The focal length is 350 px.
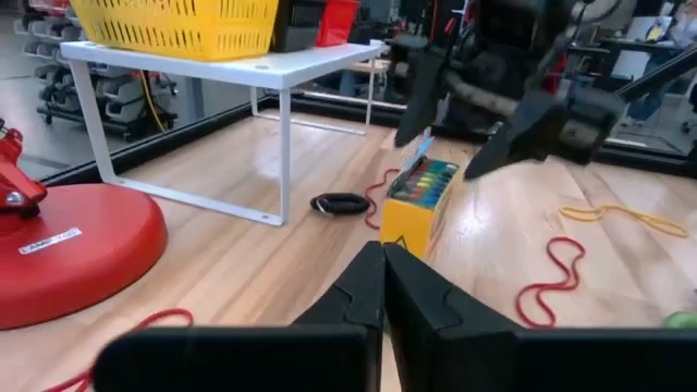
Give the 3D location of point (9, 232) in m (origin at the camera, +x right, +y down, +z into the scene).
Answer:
(-0.234, 0.023, 0.239)

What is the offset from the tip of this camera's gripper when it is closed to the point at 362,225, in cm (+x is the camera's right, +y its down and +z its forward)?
(0.0, 0.7, 23.0)

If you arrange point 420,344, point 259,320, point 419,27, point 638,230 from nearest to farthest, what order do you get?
1. point 420,344
2. point 259,320
3. point 638,230
4. point 419,27

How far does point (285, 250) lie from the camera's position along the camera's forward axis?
295mm

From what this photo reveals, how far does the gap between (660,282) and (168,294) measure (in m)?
0.396

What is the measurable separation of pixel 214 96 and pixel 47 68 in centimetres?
117.7

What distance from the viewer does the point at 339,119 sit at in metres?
0.653

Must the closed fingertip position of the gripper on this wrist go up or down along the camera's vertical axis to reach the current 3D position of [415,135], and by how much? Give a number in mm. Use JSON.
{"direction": "up", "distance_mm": 70}

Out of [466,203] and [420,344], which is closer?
[420,344]

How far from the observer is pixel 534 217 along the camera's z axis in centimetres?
38.4

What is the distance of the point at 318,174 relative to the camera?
437mm

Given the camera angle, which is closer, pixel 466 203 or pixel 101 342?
pixel 101 342

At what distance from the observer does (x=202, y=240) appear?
29.9cm

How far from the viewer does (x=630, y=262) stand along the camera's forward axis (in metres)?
0.321

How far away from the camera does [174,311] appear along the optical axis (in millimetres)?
227

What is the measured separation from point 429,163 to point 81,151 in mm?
2874

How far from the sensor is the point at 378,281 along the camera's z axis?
0.078 metres

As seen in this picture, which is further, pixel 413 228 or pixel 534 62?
pixel 534 62

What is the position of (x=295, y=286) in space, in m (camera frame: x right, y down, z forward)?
(-0.041, 0.064, 0.259)

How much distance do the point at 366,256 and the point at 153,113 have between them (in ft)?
9.962

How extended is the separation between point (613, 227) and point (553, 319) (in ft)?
0.655

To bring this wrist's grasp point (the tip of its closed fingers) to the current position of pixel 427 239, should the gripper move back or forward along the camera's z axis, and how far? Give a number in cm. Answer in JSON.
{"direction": "forward", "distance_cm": 7.8}

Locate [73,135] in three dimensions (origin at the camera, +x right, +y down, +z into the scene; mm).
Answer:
(-2064, -471, 2590)

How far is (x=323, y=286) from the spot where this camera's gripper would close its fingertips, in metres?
0.161

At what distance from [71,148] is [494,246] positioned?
295.5cm

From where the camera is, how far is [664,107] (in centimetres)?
334.9

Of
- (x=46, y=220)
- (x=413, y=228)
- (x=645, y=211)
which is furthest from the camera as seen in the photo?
(x=645, y=211)
